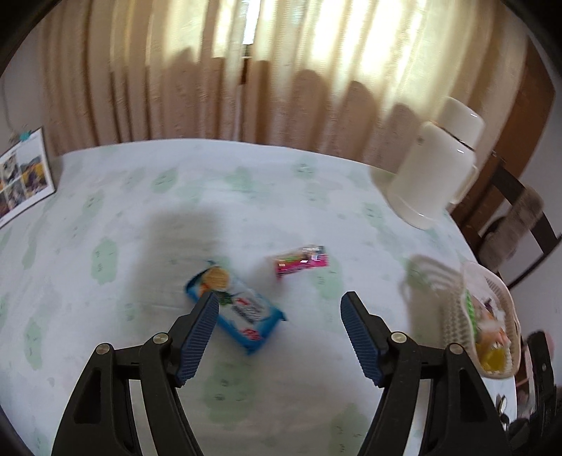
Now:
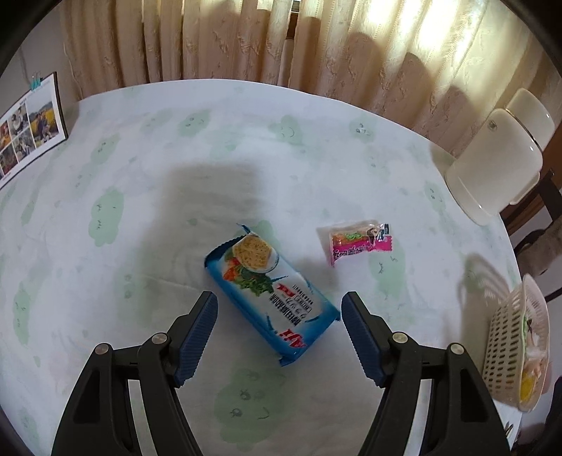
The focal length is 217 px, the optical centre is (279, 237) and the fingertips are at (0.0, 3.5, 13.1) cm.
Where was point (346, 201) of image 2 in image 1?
[288, 233]
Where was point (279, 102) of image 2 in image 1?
[232, 155]
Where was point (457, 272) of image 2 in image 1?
[398, 274]
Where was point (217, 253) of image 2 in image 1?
[193, 282]
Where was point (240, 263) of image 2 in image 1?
[209, 286]
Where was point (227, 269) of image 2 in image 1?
[201, 291]
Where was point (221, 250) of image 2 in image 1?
[195, 279]
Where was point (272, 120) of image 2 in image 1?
[227, 173]
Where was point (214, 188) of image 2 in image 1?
[185, 234]
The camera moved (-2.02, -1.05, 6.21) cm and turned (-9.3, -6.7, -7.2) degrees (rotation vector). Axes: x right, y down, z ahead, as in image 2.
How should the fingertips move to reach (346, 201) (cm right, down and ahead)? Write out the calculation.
Same point in image 1: (288, 233)
Lens distortion: too large to triangulate
Depth ≈ 20.9 cm
Right of the camera ≈ 6.7 cm
Down from the camera ≈ -3.7 cm
From the fingertips = (right, down, depth) - fingertips = (6.7, -3.7, 20.9) - (0.0, 3.5, 13.1) = (6.7, -7.2, 7.8) cm
Between the fingers? no
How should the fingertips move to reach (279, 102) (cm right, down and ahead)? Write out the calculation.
Same point in image 1: (232, 155)
Lens distortion: too large to triangulate
Depth ≈ 26.6 cm
Right of the camera ≈ -0.1 cm
Down from the camera ≈ -19.4 cm
From the fingertips = (right, down, depth) - fingertips = (-0.1, -19.4, 26.6) - (0.0, 3.5, 13.1) = (-0.1, -22.9, 13.5) cm
Between the fingers? no
